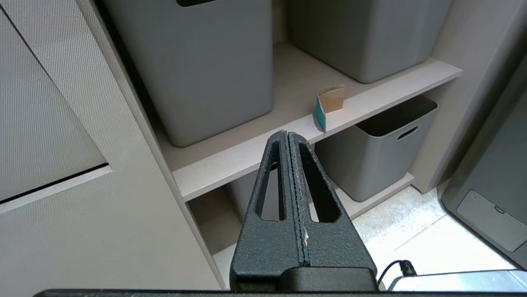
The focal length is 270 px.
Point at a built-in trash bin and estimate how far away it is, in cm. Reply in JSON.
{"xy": [372, 36], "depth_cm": 55.4}
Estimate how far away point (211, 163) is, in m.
0.490
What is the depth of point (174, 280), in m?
0.540
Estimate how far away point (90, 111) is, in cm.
28.1
